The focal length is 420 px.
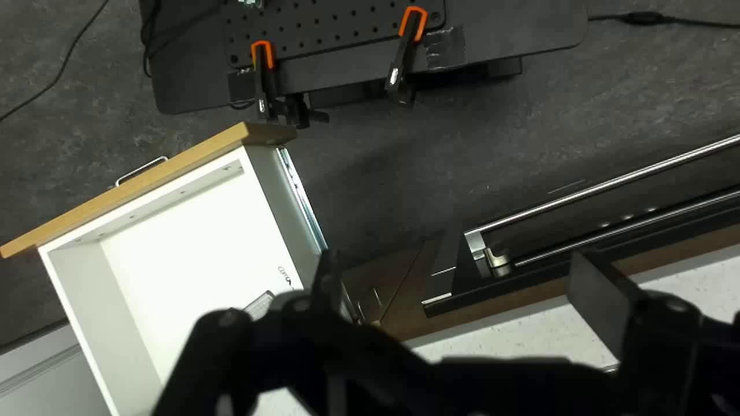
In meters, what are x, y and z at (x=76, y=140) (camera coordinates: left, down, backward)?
(1.120, -0.258, -1.610)

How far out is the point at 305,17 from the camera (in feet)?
1.818

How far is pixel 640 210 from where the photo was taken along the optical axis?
608mm

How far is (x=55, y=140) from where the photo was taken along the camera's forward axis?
1.633m

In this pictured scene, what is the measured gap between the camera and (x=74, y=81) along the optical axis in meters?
1.573

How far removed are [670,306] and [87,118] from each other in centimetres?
189.2

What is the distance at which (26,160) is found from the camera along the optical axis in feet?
5.528

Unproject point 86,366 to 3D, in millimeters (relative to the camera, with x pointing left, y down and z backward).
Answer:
(515, 286, -768)

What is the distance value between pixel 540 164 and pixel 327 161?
645 mm

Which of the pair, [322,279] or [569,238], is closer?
[322,279]

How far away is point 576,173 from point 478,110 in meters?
0.325

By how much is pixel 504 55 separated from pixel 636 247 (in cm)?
27.4

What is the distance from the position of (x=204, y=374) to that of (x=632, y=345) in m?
0.092

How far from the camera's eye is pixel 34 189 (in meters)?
1.697

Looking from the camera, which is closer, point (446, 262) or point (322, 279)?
point (322, 279)

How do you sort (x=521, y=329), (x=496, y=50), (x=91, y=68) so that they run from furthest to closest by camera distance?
(x=91, y=68) → (x=496, y=50) → (x=521, y=329)

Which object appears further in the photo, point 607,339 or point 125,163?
point 125,163

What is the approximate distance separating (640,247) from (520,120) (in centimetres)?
78.4

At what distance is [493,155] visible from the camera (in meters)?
1.245

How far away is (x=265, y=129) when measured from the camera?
56.6cm

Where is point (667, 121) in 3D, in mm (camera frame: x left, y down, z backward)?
(-777, -231, -1117)

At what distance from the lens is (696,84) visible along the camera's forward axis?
108.9 centimetres

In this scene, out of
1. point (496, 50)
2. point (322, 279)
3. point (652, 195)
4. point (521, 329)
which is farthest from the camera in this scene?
point (652, 195)
